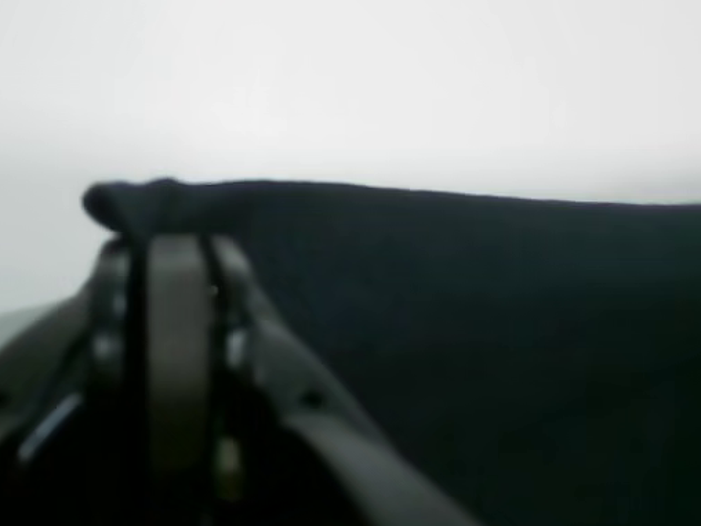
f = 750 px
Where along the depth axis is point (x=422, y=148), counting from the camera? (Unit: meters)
approximately 0.218 m
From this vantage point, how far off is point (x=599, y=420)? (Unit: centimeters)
approximately 19.8 cm
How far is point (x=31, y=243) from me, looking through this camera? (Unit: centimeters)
approximately 18.0 cm
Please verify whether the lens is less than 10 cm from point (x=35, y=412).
yes
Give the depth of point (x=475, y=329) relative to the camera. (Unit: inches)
approximately 7.5 in
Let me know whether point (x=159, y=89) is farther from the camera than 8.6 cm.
yes
